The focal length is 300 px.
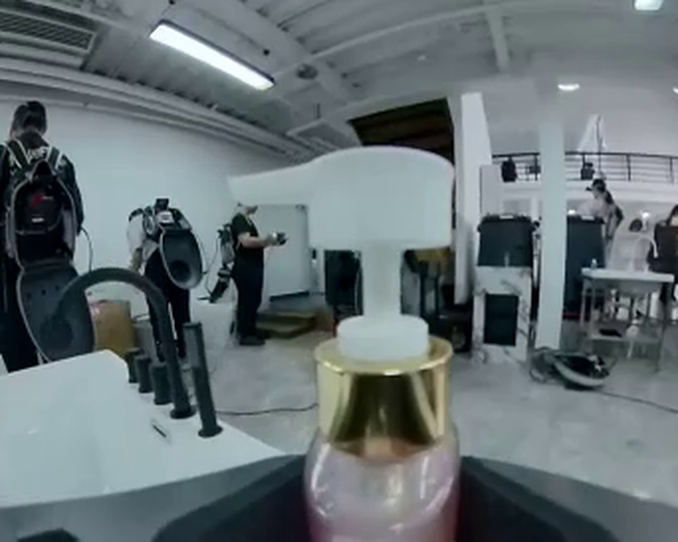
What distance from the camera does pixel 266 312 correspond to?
13.359 ft

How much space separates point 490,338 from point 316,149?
3615 millimetres

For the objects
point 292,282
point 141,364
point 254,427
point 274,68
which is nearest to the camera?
point 141,364

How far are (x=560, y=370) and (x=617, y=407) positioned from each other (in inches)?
19.81

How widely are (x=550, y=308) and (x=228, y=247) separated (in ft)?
10.740

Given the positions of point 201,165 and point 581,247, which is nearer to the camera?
point 581,247

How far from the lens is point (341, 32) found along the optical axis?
2329mm

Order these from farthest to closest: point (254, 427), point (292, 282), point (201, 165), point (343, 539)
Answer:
1. point (292, 282)
2. point (201, 165)
3. point (254, 427)
4. point (343, 539)

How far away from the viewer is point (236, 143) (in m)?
3.878

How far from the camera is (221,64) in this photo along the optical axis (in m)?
2.235

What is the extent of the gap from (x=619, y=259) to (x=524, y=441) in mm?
2237

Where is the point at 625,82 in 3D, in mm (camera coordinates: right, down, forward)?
(2537, -1893, 1795)

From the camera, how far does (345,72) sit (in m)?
2.961

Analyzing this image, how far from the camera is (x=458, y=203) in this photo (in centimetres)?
294.3

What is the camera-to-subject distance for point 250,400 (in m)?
1.937

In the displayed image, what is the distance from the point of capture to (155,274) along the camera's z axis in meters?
2.103

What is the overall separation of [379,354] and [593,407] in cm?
207.4

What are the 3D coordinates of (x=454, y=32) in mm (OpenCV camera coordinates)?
(916, -2132, 2165)

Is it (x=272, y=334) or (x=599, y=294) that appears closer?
(x=599, y=294)

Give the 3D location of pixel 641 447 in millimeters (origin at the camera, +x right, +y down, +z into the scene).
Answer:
(1419, 827, 824)

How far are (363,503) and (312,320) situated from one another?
12.518 feet

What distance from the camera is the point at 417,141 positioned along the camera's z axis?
3.729 meters

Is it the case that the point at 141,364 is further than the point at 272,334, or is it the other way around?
the point at 272,334
